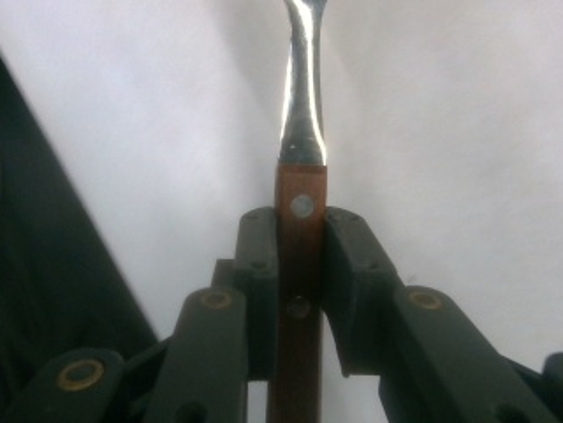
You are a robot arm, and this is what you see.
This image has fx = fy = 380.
What's the z-distance of the surface at (213,184) from the camera? approx. 0.136 m
Camera-to-surface at (116,171) range? approx. 0.134 m
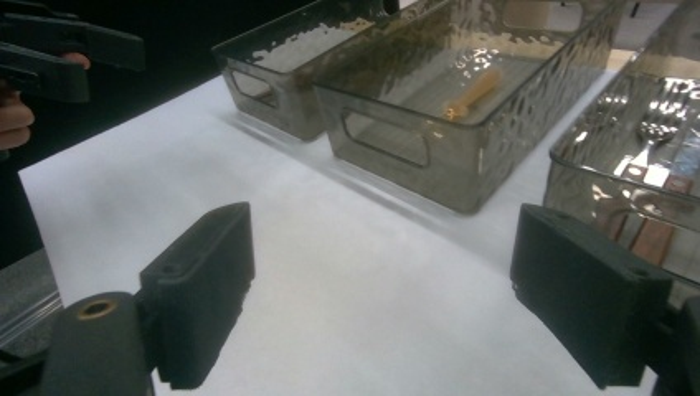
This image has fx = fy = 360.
What's the z-distance of the surface at (40,167) from the camera? approx. 0.444 m
Camera-to-surface at (70,30) range? approx. 0.260 m
